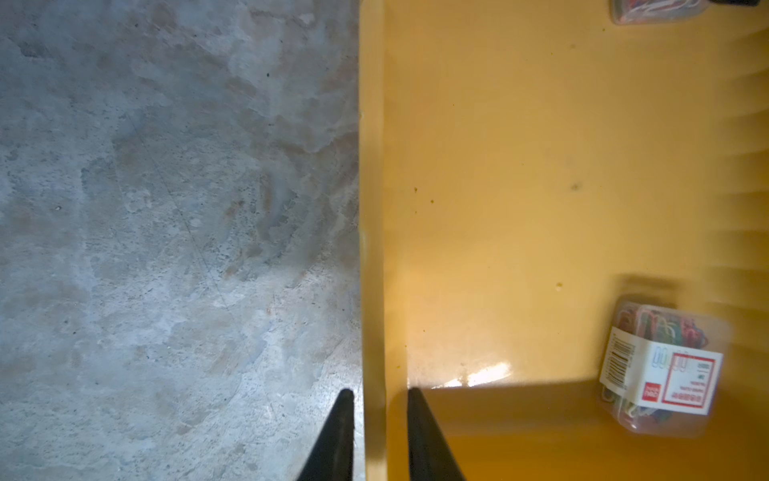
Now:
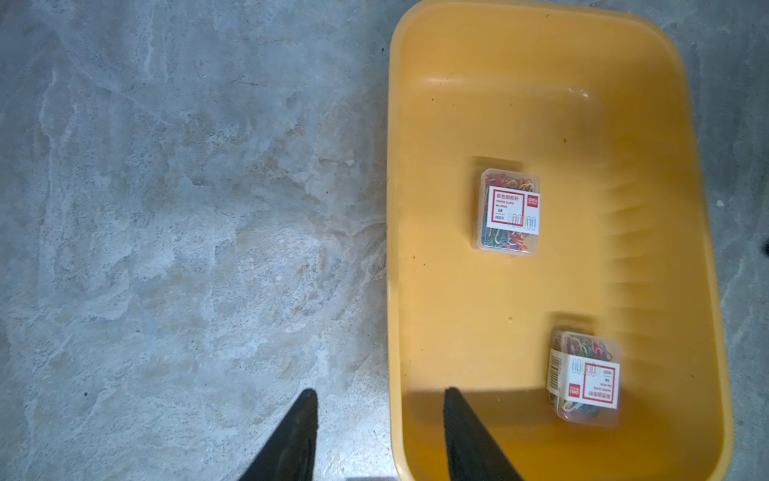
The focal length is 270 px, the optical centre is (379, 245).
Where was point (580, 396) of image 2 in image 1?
[659, 399]
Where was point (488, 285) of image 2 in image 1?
[529, 234]
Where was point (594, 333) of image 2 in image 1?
[676, 305]
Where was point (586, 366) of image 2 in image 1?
[675, 357]
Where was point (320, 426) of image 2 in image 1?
[277, 434]
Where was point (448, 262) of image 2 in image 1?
[471, 198]
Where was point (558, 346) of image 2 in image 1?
[627, 326]
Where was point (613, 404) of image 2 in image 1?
[703, 409]
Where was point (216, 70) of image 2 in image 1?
out of view
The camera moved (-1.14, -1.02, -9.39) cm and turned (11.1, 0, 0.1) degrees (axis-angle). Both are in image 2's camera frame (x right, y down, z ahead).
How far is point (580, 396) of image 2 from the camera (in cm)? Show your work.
Match in image 1: (659, 399)
Lens distortion: small, but non-square pixels can throw off triangulation
Depth by eye ≈ 23.0 cm
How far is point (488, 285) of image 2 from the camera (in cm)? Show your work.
Match in image 1: (529, 234)
Lens distortion: small
Without the rotation = (529, 234) rotated by (-11.1, 0, -0.1) degrees = (531, 286)
Parallax in x = 531 − 488 = 43 px
Pixels from centre = 531 − 379 = 152 px
Depth = (focal length × move right − pixels from centre × move ahead) ÷ parallax = (270 × (-1.14) − 152 × (-9.39)) ÷ 43 = (-307.8 − (-1427.28)) ÷ 43 = 1119.48 ÷ 43 = 26.0 cm
